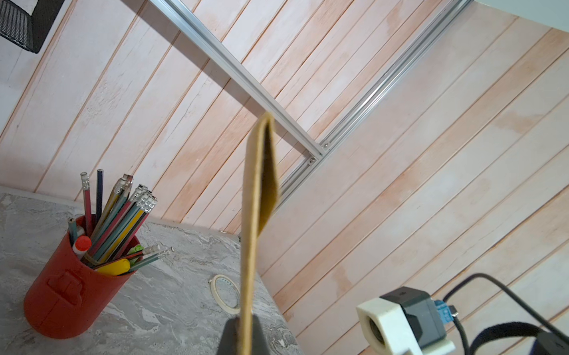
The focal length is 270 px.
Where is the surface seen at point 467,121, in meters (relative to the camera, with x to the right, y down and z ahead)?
(0.442, -0.131, 0.746)

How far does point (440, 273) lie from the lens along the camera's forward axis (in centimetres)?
69.7

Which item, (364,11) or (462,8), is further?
(462,8)

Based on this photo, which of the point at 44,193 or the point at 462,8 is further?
the point at 462,8

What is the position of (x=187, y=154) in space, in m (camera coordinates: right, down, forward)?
(-0.227, -0.048, 0.594)

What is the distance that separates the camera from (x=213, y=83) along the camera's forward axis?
53.2 cm

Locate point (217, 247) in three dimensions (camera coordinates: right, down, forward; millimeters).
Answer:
(-189, 182, 718)

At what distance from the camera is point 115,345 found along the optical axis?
13.30 inches

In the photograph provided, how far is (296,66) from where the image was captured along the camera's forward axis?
632mm

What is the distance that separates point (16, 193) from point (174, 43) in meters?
0.35

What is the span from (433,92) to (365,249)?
0.43m

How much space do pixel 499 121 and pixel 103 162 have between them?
0.89 metres

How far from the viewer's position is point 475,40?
77.8cm

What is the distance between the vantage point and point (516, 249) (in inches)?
25.76

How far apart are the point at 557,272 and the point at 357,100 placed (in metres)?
0.55

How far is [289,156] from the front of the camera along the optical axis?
829mm

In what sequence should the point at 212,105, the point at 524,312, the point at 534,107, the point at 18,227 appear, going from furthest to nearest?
the point at 534,107, the point at 524,312, the point at 212,105, the point at 18,227

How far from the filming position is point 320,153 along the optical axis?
2.787ft

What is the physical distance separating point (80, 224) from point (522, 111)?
907 millimetres

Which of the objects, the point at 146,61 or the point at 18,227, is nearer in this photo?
the point at 18,227

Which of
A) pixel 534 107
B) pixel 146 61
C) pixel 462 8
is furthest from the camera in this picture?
pixel 462 8

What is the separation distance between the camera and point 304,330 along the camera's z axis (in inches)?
31.18

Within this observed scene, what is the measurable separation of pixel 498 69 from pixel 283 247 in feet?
2.32
